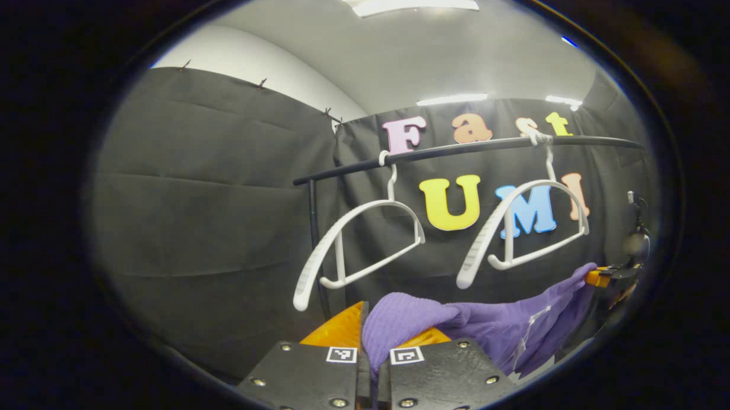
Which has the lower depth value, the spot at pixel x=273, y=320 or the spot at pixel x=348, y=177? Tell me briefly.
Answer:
The spot at pixel x=273, y=320, I think.
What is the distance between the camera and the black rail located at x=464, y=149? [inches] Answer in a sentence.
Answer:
It's about 10.1 inches away.
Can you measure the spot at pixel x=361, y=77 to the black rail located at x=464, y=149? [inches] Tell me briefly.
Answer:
108.6 inches
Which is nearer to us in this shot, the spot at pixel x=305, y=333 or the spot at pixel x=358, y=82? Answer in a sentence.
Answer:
The spot at pixel x=305, y=333 is the nearer one.
